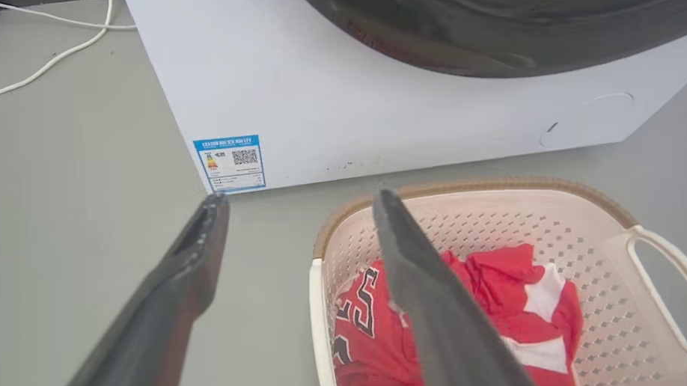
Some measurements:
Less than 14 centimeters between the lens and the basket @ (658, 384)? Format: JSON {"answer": false}
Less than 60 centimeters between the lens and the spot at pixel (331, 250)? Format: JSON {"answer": true}
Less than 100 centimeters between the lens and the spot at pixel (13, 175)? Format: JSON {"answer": true}
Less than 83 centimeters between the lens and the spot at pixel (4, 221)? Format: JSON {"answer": true}
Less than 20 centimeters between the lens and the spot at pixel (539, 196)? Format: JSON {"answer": false}
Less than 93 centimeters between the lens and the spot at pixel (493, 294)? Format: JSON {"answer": true}
